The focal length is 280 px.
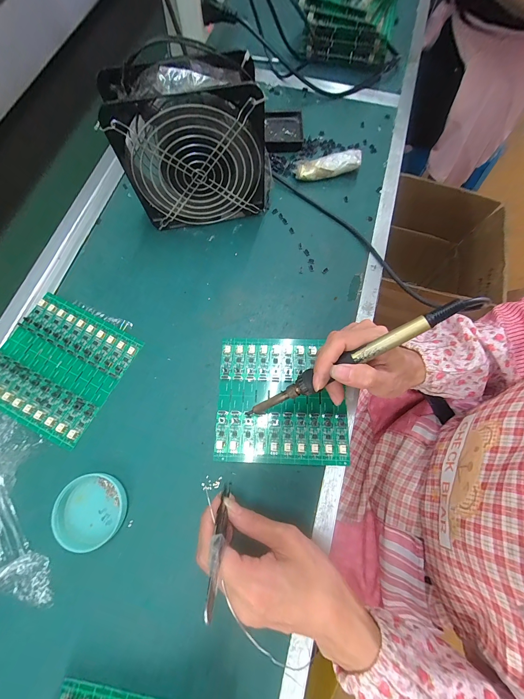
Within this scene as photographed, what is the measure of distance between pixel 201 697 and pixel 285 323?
348mm

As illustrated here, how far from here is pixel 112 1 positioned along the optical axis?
1.479ft

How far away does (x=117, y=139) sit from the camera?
26.4 cm

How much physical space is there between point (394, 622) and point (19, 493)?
1.210 feet

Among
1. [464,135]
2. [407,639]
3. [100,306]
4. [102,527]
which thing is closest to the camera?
[407,639]

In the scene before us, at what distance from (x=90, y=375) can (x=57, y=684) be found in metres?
0.27

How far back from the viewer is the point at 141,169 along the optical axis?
29.4 cm

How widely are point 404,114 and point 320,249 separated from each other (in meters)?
0.30

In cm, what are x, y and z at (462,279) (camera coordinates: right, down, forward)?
(77.6, -27.1, 108.2)

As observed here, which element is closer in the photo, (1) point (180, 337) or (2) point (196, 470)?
(2) point (196, 470)

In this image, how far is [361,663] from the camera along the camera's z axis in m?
0.20

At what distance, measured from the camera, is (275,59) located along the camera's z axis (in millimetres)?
447

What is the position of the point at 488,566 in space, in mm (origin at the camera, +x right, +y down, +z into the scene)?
(166, 158, 204)

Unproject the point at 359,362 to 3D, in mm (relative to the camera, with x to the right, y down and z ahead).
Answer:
(82, 11, 234)

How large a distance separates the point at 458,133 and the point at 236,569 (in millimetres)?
1108

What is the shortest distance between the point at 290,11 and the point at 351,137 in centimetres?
20.0

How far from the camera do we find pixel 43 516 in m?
0.28

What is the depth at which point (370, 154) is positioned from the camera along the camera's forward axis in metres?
0.41

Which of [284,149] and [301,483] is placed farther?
[284,149]

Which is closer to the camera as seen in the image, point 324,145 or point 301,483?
point 301,483

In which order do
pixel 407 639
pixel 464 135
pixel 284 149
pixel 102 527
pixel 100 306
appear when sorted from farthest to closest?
pixel 464 135 > pixel 284 149 > pixel 100 306 > pixel 102 527 > pixel 407 639

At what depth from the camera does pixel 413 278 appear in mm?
1150

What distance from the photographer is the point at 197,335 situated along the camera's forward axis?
0.33 meters
